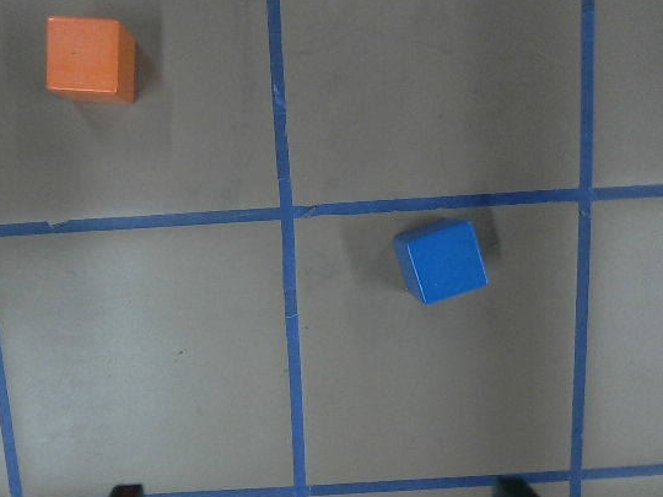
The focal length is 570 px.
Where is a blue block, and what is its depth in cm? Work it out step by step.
Location: (440, 258)
Edges: (403, 272), (479, 248)
Size in pixels = √((479 - 403)² + (272 - 248)²) = 80 px
Physical size ≈ 5.7 cm
Distance from the camera = focal length × physical size / size in pixels = 570 × 5.7 / 80 = 40.6 cm
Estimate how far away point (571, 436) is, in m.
0.486
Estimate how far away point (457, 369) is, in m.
0.476
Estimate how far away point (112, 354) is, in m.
0.472
